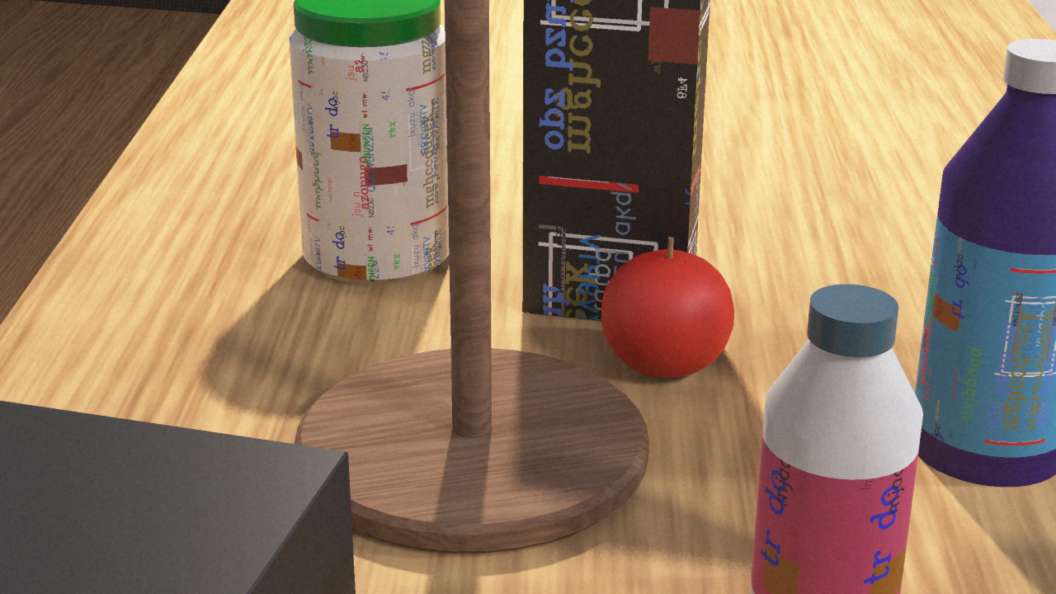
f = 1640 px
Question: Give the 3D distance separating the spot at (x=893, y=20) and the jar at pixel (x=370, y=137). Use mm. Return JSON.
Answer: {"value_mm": 629}

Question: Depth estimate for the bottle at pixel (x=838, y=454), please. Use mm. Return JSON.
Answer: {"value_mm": 556}

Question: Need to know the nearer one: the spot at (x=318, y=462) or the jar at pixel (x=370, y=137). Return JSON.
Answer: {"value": "spot at (x=318, y=462)"}

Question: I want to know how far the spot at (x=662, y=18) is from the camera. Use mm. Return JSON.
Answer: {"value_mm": 762}

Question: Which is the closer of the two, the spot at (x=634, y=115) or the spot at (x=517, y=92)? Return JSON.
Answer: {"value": "spot at (x=634, y=115)"}

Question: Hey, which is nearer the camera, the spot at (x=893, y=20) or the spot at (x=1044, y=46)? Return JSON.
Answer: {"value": "spot at (x=1044, y=46)"}

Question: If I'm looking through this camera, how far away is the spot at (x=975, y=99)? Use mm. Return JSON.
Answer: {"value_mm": 1147}

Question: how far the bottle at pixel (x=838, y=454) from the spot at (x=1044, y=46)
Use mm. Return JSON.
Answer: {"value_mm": 209}

